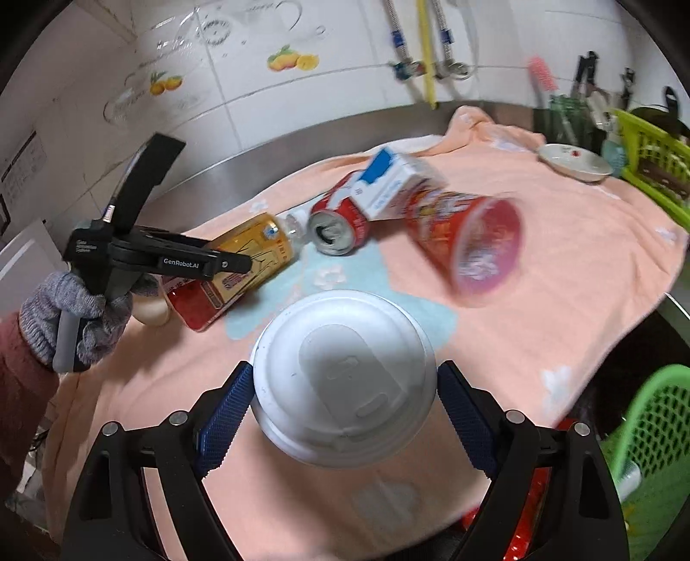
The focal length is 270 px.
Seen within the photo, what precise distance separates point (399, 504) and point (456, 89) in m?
0.790

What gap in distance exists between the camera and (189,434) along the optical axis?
6.4 cm

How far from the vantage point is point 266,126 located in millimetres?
411

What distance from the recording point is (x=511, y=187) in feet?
1.071

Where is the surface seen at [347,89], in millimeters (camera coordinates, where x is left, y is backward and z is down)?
(-7, -421, -415)

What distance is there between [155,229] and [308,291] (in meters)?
0.174

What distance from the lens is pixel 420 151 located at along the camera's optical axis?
45.9 cm

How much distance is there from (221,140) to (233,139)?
0.023m

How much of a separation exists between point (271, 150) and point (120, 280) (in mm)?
387

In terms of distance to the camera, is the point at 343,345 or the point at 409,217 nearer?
the point at 343,345

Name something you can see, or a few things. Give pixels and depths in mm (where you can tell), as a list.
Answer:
- white dish (573,162)
- red cup (469,233)
- towel (538,276): 199 mm
- carton (392,181): 217 mm
- can (339,225): 255 mm
- white-lidded paper cup (345,380): 105 mm

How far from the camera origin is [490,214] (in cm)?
18.7

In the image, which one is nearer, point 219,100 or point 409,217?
point 409,217

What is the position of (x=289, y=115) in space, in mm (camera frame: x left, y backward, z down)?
(105, -415, -341)

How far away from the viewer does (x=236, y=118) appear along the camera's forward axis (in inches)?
14.95

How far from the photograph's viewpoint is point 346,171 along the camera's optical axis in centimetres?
45.6

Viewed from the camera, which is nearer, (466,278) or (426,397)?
(426,397)

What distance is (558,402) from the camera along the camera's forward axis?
0.431ft
